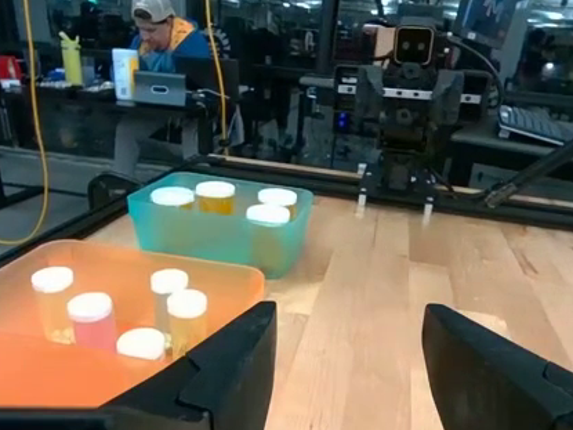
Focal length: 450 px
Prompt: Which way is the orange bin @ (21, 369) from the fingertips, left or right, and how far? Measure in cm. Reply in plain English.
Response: The left/right displacement of the orange bin @ (21, 369) relative to the tool tip is 18.4 centimetres left.

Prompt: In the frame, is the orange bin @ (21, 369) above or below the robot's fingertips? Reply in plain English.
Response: In the frame, the orange bin @ (21, 369) is below the robot's fingertips.

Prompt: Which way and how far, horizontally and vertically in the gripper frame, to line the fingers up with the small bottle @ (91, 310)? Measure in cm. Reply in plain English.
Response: To center the small bottle @ (91, 310) on the tool axis, the gripper moves 15.5 centimetres left and 8.3 centimetres down.

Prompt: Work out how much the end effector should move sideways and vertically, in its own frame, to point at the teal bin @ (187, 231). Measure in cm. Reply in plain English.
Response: The in-plane displacement from the gripper axis to the teal bin @ (187, 231) amounts to 14.3 centimetres left and 8.9 centimetres down.

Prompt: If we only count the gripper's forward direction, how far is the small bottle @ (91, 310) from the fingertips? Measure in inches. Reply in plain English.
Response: The approach-axis offset between the TCP and the small bottle @ (91, 310) is 6.5 inches.

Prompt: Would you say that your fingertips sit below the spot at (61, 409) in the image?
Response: Nope.

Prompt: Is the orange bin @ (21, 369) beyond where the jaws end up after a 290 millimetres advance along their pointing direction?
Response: nope

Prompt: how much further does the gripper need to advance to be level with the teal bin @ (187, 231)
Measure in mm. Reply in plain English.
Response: The approach-axis offset between the TCP and the teal bin @ (187, 231) is 352 millimetres.

